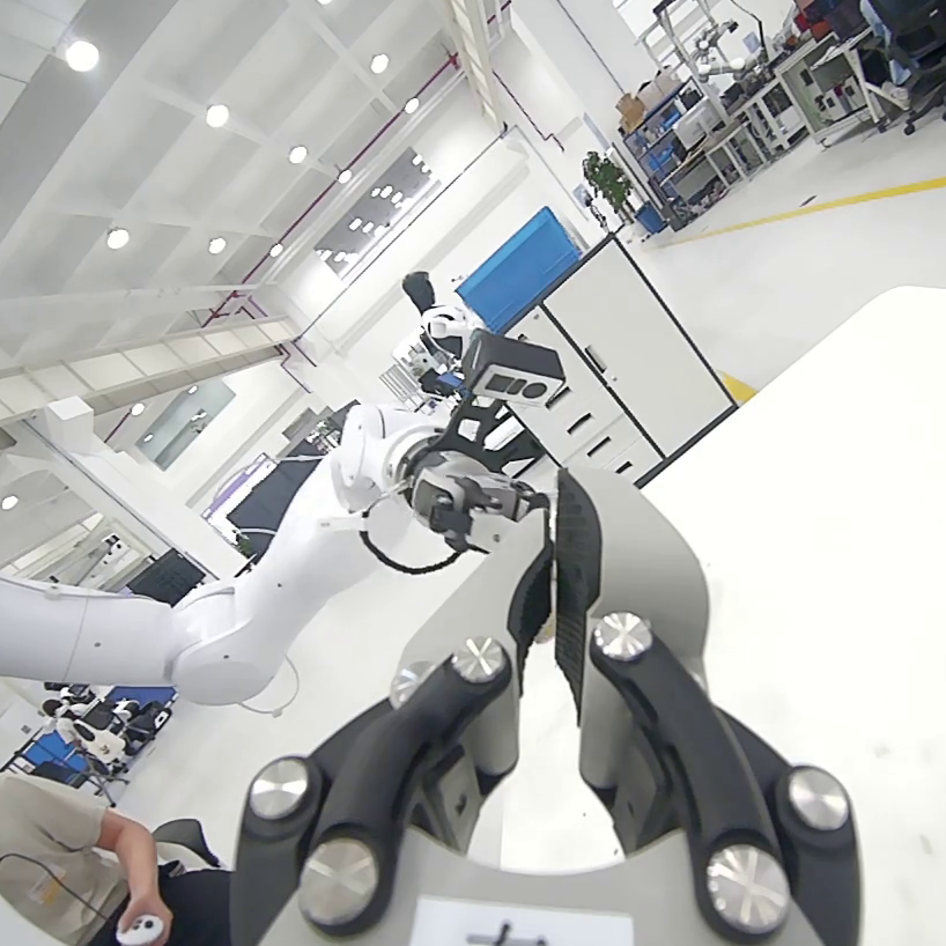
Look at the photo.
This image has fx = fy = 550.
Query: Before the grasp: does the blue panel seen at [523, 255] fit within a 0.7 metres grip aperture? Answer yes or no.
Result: yes
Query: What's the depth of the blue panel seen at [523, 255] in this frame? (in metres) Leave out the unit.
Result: 2.381
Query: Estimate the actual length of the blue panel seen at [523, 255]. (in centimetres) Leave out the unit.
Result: 52.4
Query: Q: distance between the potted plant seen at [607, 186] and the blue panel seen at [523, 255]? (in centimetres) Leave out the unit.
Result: 460.2
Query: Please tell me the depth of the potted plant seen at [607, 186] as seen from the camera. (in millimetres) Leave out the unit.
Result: 6136
